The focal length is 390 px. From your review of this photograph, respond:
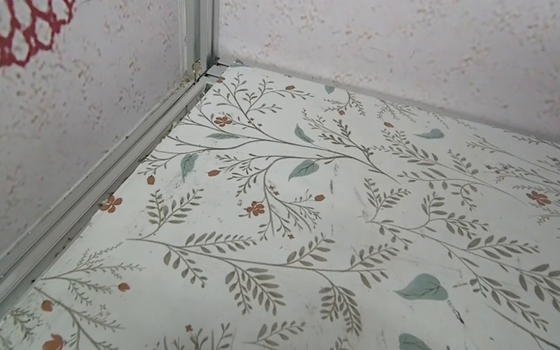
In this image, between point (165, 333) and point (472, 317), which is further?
point (472, 317)

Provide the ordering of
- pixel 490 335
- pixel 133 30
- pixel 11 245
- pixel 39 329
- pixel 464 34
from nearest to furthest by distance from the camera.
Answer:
1. pixel 39 329
2. pixel 490 335
3. pixel 11 245
4. pixel 133 30
5. pixel 464 34

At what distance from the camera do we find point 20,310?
210 millimetres

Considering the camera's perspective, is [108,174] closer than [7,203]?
No

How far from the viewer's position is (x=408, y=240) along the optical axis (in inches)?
11.38

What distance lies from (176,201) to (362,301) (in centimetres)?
14.3

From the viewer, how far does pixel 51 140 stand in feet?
0.959

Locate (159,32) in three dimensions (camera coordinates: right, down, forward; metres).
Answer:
(-0.131, -0.142, 0.401)

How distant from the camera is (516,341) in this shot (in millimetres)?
245

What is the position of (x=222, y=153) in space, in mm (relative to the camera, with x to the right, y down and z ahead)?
(-53, -17, 334)

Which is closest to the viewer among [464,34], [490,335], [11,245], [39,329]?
[39,329]

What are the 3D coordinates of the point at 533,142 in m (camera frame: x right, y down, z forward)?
(0.224, -0.028, 0.396)

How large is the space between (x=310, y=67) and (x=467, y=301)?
0.300m

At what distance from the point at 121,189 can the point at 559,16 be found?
40.2cm

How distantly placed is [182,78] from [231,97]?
0.342 feet

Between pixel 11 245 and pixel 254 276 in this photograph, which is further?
pixel 11 245

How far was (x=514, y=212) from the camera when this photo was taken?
32.4 centimetres

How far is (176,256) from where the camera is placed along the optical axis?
9.92 inches

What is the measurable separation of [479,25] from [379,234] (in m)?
0.239

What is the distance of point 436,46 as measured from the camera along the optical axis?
0.425 m

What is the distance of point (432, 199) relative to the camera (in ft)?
1.058

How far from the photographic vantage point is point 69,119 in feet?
1.002

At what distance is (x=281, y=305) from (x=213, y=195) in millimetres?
97
